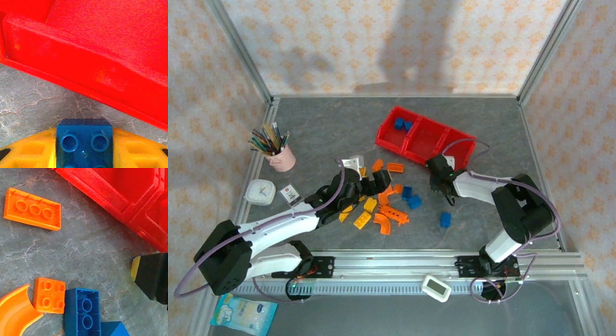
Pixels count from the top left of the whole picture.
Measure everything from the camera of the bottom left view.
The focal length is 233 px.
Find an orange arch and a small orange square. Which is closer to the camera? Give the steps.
Orange arch: at (4, 328), depth ≈ 18.7 cm
Small orange square: at (49, 294), depth ≈ 22.7 cm
Compare the depths: 18.7 < 22.7
Closer: orange arch
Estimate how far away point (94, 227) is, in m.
0.316
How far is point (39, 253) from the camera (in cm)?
24.9
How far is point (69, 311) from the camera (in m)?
0.232
